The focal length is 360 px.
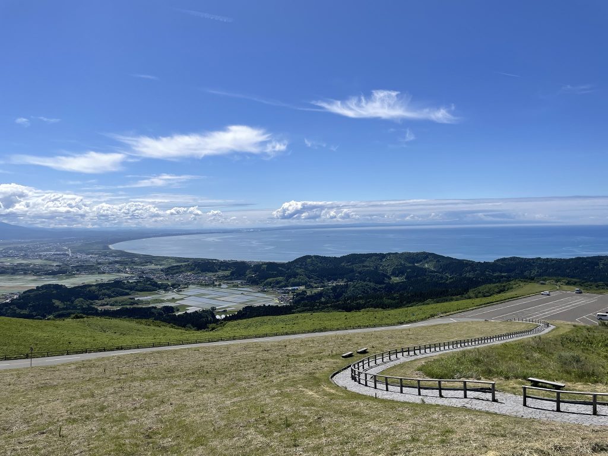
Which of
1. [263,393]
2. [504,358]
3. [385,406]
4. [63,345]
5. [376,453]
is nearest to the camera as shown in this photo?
[376,453]

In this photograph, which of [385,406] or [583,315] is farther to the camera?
[583,315]

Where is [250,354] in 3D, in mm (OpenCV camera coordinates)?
(-5522, 13172, 37281)

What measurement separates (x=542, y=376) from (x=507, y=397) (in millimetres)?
8890

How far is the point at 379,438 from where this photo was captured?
13.1 metres

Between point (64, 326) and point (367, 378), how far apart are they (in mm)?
57659

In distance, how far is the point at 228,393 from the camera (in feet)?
74.4

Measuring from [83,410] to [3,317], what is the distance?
157 ft

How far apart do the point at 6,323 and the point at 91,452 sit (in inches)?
1959

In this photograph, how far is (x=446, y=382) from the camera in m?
21.6

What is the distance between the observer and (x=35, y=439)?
650 inches

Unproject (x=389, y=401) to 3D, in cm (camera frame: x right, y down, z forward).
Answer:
(431, 878, 1814)

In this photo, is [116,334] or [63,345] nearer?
[63,345]

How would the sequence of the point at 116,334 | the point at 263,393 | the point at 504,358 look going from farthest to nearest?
the point at 116,334 > the point at 504,358 > the point at 263,393

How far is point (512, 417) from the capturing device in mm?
14164

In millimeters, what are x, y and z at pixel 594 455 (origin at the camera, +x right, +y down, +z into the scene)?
(8272, 6464, 10211)

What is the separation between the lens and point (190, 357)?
3741 cm

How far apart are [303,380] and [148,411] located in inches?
393

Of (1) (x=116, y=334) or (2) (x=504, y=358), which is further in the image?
(1) (x=116, y=334)

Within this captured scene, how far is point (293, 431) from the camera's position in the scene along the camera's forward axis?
48.9 feet

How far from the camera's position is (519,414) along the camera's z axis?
14.7 meters

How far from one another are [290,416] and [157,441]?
19.2 ft

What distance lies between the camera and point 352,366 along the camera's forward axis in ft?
86.5
